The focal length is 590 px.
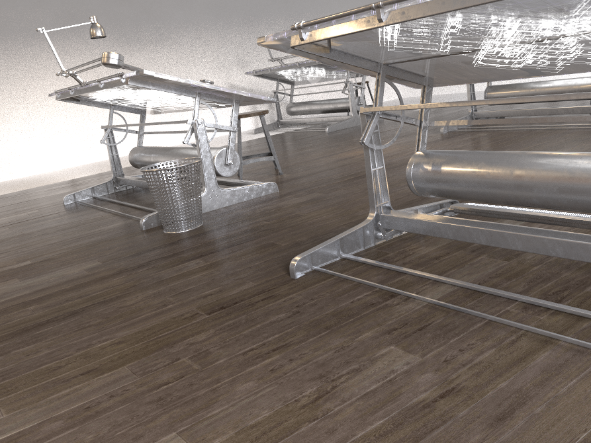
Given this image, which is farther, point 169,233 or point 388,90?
point 388,90

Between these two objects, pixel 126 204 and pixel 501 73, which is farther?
pixel 126 204

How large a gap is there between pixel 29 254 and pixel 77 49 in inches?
215

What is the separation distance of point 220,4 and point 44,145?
3.46 meters

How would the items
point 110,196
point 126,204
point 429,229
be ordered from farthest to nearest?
1. point 110,196
2. point 126,204
3. point 429,229

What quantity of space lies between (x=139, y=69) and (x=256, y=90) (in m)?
6.57

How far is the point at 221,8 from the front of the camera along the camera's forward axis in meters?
9.08

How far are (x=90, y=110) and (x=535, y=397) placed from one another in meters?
7.85

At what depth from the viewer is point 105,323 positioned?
2093 millimetres

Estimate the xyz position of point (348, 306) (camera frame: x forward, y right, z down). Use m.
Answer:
(1.90, 0.17, 0.27)

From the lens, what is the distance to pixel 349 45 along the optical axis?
2093 mm

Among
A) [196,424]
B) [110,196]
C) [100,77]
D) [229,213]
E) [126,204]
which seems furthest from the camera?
[100,77]

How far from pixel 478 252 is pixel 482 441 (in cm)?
113

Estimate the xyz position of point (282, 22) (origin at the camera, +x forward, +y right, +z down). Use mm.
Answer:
(9764, -225, -3382)

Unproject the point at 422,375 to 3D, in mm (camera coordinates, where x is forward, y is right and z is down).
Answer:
(1434, 306, 371)

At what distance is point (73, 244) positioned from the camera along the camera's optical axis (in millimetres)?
3388

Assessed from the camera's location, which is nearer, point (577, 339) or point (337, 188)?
point (577, 339)

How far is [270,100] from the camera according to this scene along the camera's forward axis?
3685 mm

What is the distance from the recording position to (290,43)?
2158mm

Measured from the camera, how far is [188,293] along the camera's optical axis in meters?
2.26

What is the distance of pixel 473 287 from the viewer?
1856 mm

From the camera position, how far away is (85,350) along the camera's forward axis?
190 cm

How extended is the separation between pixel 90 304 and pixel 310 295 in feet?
2.96
